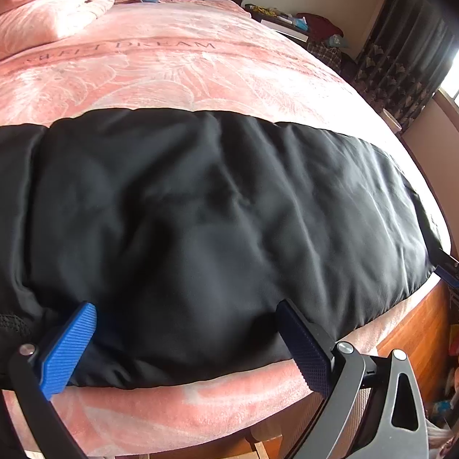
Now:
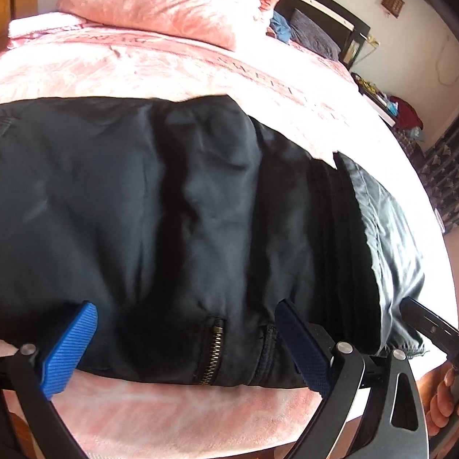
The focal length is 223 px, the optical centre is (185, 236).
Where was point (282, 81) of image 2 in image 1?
[97, 42]
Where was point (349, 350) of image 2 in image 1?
on the gripper
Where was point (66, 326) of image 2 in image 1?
on the gripper
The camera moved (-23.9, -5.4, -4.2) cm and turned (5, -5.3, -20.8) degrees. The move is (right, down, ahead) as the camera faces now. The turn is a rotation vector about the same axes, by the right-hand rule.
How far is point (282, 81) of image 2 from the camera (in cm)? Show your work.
Same point in image 1: (97, 42)
Lens distortion: too large to triangulate
Estimated depth ≈ 40.9 cm
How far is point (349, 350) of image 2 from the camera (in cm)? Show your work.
Same point in image 1: it moves with the camera, so can't triangulate
Estimated depth ≈ 5.7 cm
